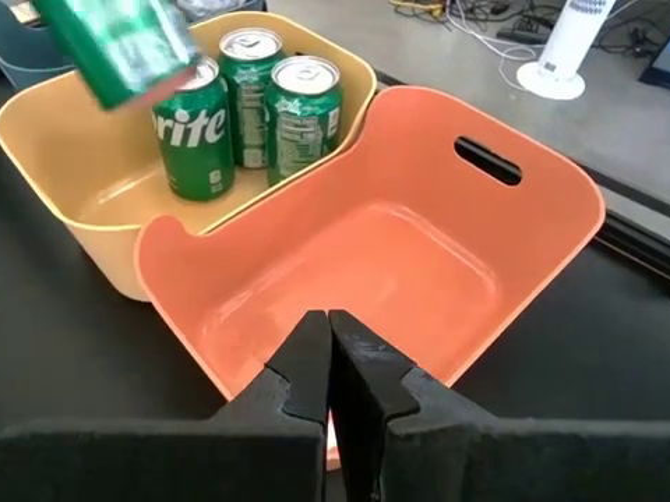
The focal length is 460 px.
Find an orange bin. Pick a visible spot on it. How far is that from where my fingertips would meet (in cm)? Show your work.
Where the fingertips would meet: at (326, 330), depth ~ 10.9 cm
Orange bin: at (397, 239), depth ~ 41.0 cm
Forward = object depth - fingertip depth = 41.0 - 10.9 = 30.1 cm
Right of the fingertips ~ 9.3 cm
Down from the fingertips ~ -3.1 cm
Distance = sqrt(forward**2 + right**2 + down**2) = sqrt(30.1**2 + 9.3**2 + (-3.1)**2) = 31.7 cm
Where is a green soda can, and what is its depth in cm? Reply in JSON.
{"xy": [124, 36], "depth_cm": 24.5}
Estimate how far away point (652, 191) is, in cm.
158.1
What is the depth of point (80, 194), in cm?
41.4
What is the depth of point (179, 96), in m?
0.352
